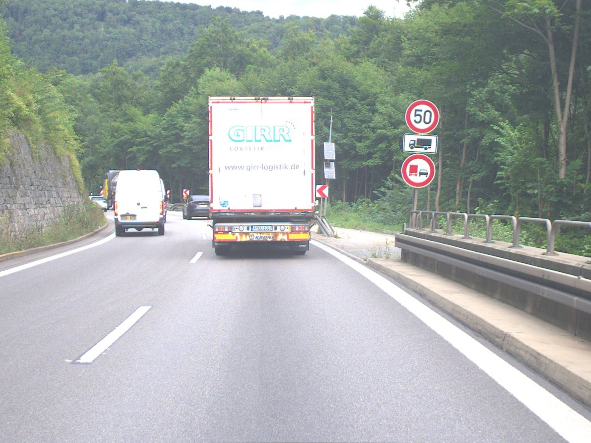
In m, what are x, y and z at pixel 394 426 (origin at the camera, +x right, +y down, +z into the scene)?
(0.66, 1.37, 8.52)

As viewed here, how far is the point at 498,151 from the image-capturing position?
64481mm

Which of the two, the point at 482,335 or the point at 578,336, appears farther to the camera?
the point at 482,335

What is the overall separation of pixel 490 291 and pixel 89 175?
5138 cm

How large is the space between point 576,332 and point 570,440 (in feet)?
16.3

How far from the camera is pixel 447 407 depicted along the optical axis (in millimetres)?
9214

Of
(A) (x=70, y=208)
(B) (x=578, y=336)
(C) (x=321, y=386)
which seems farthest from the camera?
(A) (x=70, y=208)

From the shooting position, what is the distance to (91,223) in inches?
1921

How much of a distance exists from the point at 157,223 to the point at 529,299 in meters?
34.9

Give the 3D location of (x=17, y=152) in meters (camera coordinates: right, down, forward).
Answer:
(-8.48, -2.10, 38.73)

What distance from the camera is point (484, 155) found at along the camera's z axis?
6854cm

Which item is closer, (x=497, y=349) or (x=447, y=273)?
(x=497, y=349)

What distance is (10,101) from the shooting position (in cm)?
4014

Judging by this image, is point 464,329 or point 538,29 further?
point 538,29

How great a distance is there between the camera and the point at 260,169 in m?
29.7

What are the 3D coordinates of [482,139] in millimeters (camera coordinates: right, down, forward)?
(9507, -4155, 64419)

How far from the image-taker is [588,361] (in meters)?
10.7

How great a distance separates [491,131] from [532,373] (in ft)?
176

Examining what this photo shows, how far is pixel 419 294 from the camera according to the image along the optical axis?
19.2m

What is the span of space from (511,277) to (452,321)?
978 millimetres

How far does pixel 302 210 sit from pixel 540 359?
61.3 feet

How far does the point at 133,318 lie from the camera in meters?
16.0

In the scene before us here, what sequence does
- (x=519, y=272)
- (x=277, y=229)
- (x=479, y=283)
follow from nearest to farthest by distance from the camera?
(x=519, y=272)
(x=479, y=283)
(x=277, y=229)
